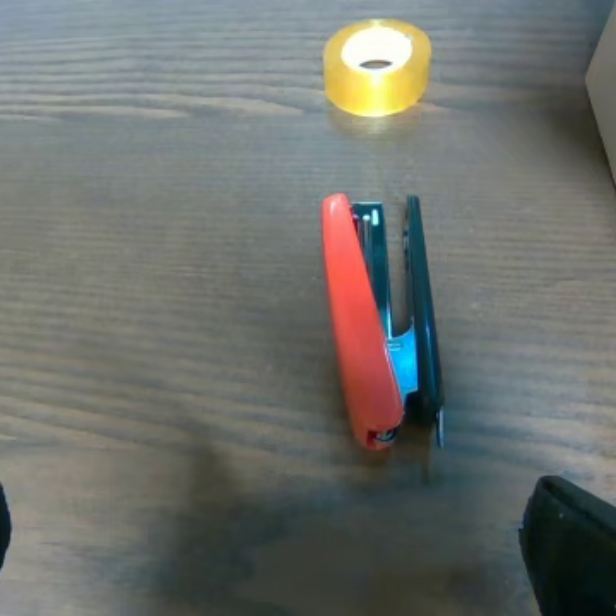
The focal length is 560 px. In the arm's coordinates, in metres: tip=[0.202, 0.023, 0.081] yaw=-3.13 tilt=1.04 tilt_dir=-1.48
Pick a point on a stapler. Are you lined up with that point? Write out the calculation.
Stapler: pixel (387, 360)
Going straight down, the gripper lands at: (292, 578)
Gap right in the picture ≈ 0.034 m
Gap up in the picture ≈ 0.062 m
Picture right, in the arm's axes = (cos(yaw), sin(yaw)) = (cos(-3.13), sin(-3.13)) = (-1.000, -0.012)
Picture up, in the arm's axes = (-sin(yaw), cos(yaw)) = (0.012, -1.000)
Move = gap right * picture right + gap up * picture up = 0.034 * (-1.000, -0.012) + 0.062 * (0.012, -1.000) = (-0.033, -0.062) m
Goal = tip + move = (0.202, 0.023) + (-0.033, -0.062) = (0.169, -0.039) m
Distance to move = sqrt((-0.033)^2 + (-0.062)^2) = 0.070 m
Lined up (within 0.02 m)? 0.070 >= 0.02, so no
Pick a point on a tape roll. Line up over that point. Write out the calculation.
Tape roll: pixel (380, 50)
Going straight down, the gripper lands at: (292, 578)
Gap right in the picture ≈ 0.051 m
Gap up in the picture ≈ 0.236 m
Picture right, in the arm's axes = (cos(yaw), sin(yaw)) = (cos(-3.13), sin(-3.13)) = (-1.000, -0.012)
Picture up, in the arm's axes = (-sin(yaw), cos(yaw)) = (0.012, -1.000)
Move = gap right * picture right + gap up * picture up = 0.051 * (-1.000, -0.012) + 0.236 * (0.012, -1.000) = (-0.048, -0.237) m
Goal = tip + move = (0.202, 0.023) + (-0.048, -0.237) = (0.154, -0.214) m
Distance to move = sqrt((-0.048)^2 + (-0.237)^2) = 0.242 m
Lined up to begin with (within 0.02 m)? 0.242 >= 0.02, so no
